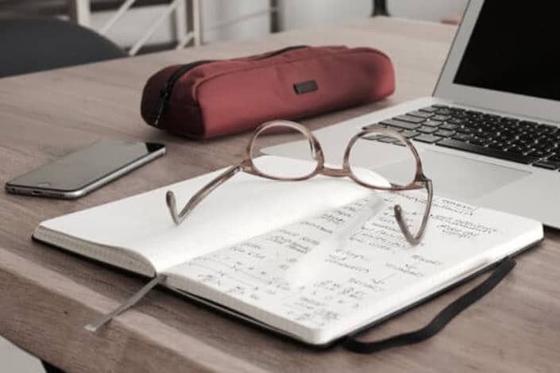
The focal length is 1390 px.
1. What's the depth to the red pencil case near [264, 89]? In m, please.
About 1.229 metres
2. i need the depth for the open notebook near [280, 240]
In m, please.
About 0.912 metres
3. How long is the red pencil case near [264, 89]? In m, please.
About 0.227 metres
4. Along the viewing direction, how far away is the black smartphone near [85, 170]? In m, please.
About 1.097 metres
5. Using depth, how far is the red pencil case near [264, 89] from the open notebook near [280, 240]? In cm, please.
About 34.0 centimetres
